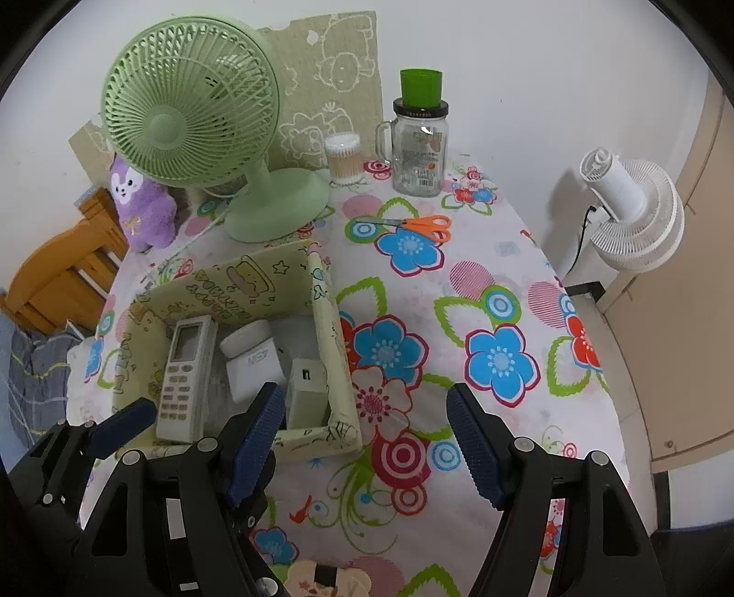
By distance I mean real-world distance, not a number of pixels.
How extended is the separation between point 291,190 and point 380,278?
208mm

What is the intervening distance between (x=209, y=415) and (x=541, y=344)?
330mm

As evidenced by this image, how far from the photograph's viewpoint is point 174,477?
0.059 meters

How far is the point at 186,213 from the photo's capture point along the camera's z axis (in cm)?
44.5

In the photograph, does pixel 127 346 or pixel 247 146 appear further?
pixel 247 146

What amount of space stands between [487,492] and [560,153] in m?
0.719

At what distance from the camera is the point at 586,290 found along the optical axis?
106.1 centimetres

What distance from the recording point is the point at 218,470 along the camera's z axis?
0.065m

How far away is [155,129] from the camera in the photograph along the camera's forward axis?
16.4 centimetres

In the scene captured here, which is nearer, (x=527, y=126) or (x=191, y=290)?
(x=191, y=290)

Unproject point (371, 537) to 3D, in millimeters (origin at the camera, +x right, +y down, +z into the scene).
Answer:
(5, 183, 180)

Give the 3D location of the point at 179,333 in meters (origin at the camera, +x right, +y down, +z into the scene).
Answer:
(-0.182, 0.018, 0.234)

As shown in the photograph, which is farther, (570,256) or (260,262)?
(570,256)

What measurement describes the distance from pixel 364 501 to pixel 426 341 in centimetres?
15.9

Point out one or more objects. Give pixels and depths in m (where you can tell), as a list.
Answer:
- white floor fan (633, 216)
- white cube charger (305, 397): 0.188 m
- white oval case (246, 338): 0.238 m
- yellow cartoon-print storage box (321, 312): 0.182 m
- green desk fan (197, 120): 0.174 m
- cotton-swab jar (342, 159): 0.378 m

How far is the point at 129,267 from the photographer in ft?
1.283

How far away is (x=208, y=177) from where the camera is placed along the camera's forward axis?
0.257 m

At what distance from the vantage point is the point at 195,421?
0.191 metres
